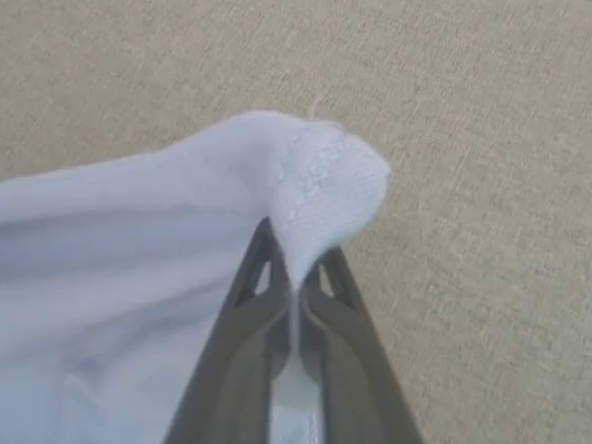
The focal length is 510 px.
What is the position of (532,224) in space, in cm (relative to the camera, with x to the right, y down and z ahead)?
(10.1, 0.1, 22.1)

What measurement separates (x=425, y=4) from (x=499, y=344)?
0.558ft

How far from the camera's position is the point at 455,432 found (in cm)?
20.1

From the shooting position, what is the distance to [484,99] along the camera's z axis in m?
0.239

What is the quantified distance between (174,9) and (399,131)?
13.6cm

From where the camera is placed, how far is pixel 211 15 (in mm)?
258

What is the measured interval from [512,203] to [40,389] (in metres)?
0.206

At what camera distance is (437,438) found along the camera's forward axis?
20.0 cm

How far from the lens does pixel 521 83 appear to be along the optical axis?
242 mm

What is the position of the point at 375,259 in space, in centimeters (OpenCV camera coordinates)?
(3.4, 1.6, 21.8)

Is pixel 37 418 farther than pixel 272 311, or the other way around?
pixel 37 418

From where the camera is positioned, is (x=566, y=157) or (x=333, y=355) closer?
(x=333, y=355)

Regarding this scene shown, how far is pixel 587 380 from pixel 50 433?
205 mm

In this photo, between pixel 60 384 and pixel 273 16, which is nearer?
pixel 60 384

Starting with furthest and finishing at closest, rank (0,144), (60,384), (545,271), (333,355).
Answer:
1. (0,144)
2. (545,271)
3. (60,384)
4. (333,355)

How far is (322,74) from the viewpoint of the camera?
0.803 ft

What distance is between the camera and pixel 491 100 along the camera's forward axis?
0.783 ft

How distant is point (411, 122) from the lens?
9.27 inches

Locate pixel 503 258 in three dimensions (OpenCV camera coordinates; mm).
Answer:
(87, 15, 217)

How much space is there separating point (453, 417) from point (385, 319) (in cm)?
4.3

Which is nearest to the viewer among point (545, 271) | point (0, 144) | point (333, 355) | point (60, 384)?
point (333, 355)

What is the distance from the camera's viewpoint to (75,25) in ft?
0.855

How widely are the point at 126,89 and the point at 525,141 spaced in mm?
192
